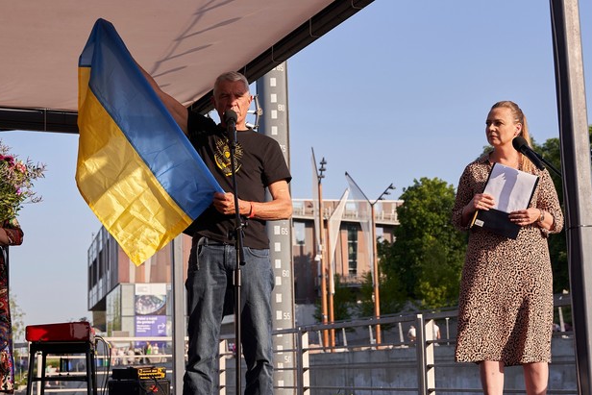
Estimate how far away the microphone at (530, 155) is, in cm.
434.4
